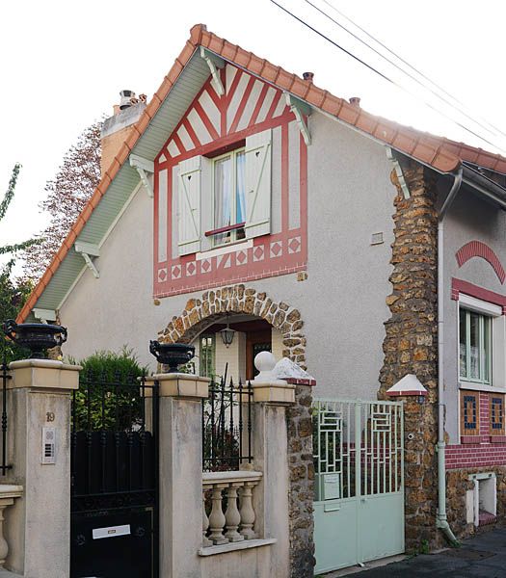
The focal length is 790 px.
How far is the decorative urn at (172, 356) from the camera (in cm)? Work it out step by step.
Edges: (149, 351), (194, 355)
True size ~ 38.3 cm
Size in the image = sqrt((194 - 149)**2 + (355 - 351)**2) = 45 px
Depth = focal length * true size / size in the image = 790 * 38.3 / 45 = 672.4 cm
